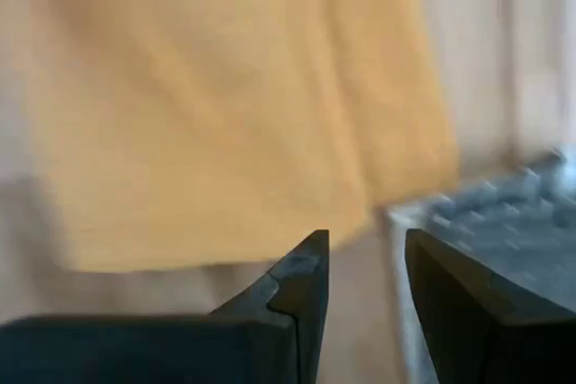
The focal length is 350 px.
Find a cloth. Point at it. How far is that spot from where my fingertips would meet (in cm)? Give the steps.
Where the fingertips would meet: pixel (371, 251), depth ≈ 10.9 cm
Cloth: pixel (238, 122), depth ≈ 20.3 cm
Forward = object depth − fingertip depth = 20.3 − 10.9 = 9.4 cm
Right of the fingertips ≈ -6.9 cm
Down from the fingertips ≈ -6.0 cm
Distance = √(forward² + right² + down²) = √(9.4² + (-6.9)² + (-6.0)²) = 13.1 cm
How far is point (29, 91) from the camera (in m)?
0.17
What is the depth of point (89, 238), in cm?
19.3
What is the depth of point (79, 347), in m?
0.03
